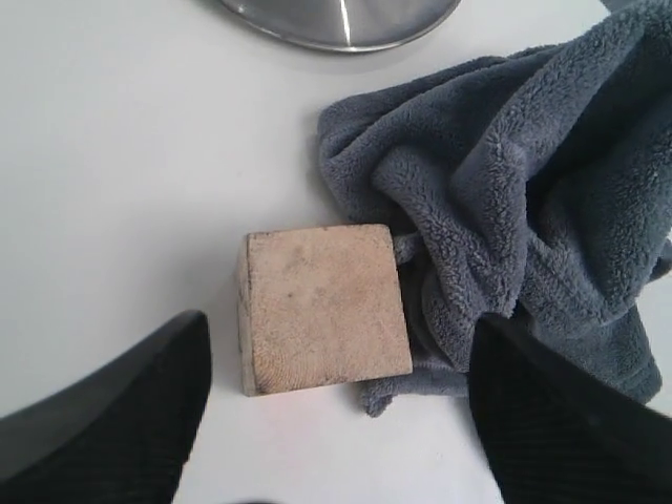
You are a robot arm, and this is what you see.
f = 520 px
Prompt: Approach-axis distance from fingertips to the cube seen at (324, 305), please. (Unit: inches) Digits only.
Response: 5

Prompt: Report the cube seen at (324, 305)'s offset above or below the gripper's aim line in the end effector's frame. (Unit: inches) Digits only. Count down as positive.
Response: 2

